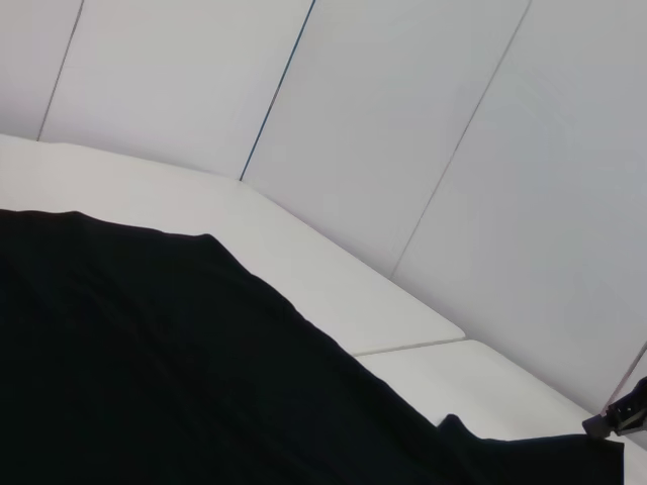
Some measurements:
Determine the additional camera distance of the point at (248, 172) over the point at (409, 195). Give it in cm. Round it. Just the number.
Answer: 19
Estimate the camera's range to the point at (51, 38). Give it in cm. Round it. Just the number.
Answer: 88
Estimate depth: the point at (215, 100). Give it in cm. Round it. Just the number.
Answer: 108
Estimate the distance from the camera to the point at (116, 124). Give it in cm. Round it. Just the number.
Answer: 101
